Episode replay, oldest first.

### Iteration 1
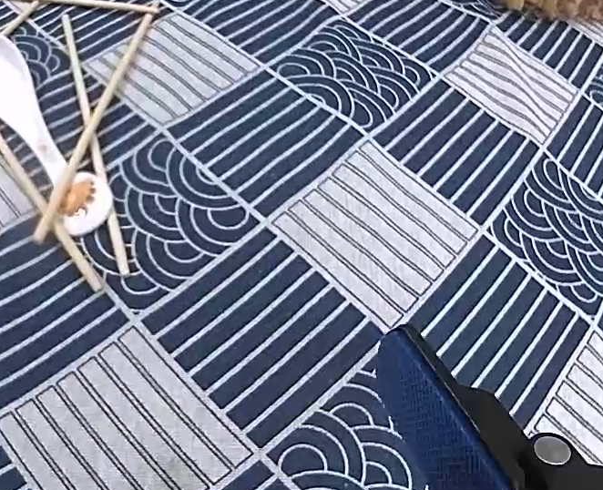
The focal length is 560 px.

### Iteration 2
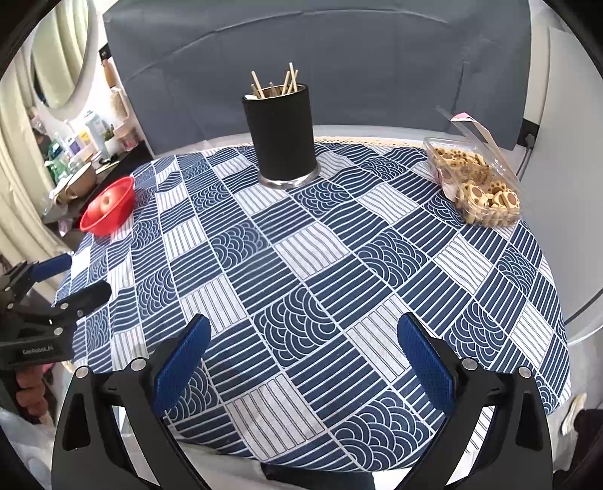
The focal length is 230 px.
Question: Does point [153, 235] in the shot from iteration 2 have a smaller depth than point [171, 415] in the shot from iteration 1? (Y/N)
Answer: N

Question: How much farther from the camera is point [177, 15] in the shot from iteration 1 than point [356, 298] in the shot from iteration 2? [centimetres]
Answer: 7.7 centimetres

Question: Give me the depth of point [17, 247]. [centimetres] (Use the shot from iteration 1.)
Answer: 23.2 centimetres

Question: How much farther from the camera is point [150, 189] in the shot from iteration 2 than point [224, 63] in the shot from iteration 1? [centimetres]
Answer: 17.0 centimetres

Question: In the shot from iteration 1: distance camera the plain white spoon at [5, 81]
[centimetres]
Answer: 26.4 centimetres

